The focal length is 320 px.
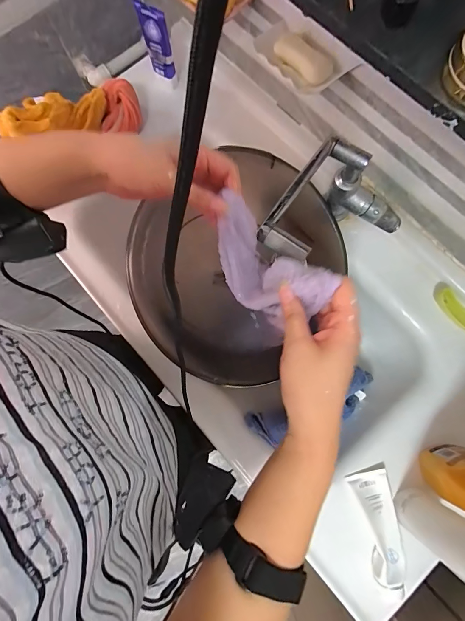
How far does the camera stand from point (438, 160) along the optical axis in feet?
1.446

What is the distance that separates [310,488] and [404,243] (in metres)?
0.472

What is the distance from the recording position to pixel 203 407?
0.509 metres

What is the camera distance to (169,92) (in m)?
0.677

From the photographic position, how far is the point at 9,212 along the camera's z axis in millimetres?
286

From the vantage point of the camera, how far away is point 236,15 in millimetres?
513

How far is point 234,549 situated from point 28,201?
0.345 metres

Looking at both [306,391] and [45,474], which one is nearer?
[45,474]

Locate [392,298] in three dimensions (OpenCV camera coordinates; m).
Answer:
(0.295, -0.022, 0.584)

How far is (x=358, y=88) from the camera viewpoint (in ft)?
1.520

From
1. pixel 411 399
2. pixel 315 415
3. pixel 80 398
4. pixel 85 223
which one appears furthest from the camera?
pixel 85 223

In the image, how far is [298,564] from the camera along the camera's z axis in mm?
236

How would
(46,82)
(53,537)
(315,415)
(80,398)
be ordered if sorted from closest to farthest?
(53,537), (315,415), (80,398), (46,82)

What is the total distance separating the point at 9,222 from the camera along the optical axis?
0.291 meters

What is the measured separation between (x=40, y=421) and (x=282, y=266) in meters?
0.225

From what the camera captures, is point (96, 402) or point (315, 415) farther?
point (96, 402)

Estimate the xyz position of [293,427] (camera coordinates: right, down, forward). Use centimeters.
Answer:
(4.6, 8.7, 23.7)

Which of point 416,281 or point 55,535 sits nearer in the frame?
point 55,535

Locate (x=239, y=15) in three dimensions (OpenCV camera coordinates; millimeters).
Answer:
(12, -479, 513)

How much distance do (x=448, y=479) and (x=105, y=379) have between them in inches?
17.79

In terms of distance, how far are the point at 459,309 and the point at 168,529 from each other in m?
0.544

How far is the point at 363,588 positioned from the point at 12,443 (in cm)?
53.0

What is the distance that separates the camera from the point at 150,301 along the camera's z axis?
539 millimetres
